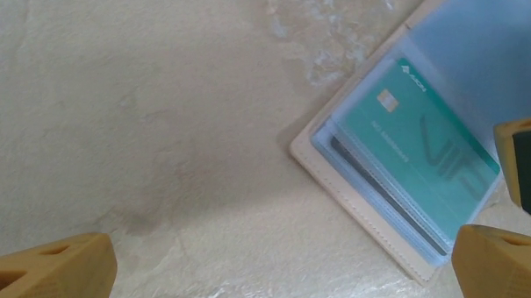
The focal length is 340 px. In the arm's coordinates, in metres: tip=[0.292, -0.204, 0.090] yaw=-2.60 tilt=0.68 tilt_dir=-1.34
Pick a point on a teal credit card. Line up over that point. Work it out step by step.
Teal credit card: pixel (421, 152)
Where the gripper would land: (242, 216)
Offset right in the picture ≈ 0.092 m
Offset up in the picture ≈ 0.033 m
Picture right, in the arm's axes = (cos(yaw), sin(yaw)) = (cos(-2.60), sin(-2.60)) = (-0.857, -0.516)
Picture up, in the arm's axes = (-sin(yaw), cos(yaw)) = (0.516, -0.857)
Move = offset right × picture right + offset up × picture up = 0.092 × (-0.857, -0.516) + 0.033 × (0.516, -0.857) = (-0.062, -0.076) m
New position = tip + move = (0.292, -0.204) + (-0.062, -0.076) = (0.230, -0.280) m
Length of the move = √((-0.062)² + (-0.076)²) = 0.098 m
Lined up to begin with (within 0.02 m)? 0.098 ≥ 0.02, so no
